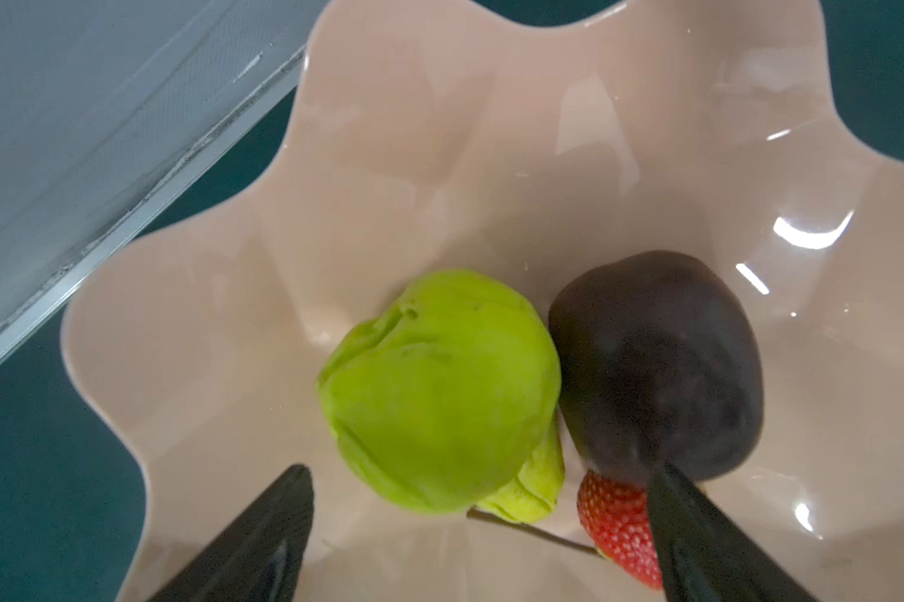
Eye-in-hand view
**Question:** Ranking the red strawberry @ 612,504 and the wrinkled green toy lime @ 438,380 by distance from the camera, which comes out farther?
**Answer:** That would be the red strawberry.

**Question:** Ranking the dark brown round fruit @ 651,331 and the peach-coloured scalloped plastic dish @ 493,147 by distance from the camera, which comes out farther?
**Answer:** That would be the peach-coloured scalloped plastic dish.

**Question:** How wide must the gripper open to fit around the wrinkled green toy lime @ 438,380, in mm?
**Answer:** Maybe 58 mm.

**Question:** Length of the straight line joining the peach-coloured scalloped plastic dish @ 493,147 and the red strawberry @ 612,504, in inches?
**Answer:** 4.5 in or so.

